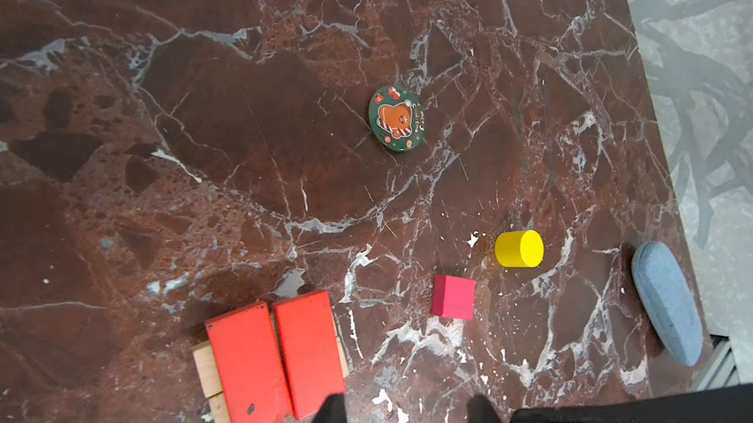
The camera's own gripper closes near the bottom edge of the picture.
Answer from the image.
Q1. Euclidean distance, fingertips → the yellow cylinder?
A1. The gap between the jaw tips and the yellow cylinder is about 229mm.

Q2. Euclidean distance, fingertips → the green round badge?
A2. The gap between the jaw tips and the green round badge is about 221mm.

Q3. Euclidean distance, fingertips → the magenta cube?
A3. The gap between the jaw tips and the magenta cube is about 187mm.

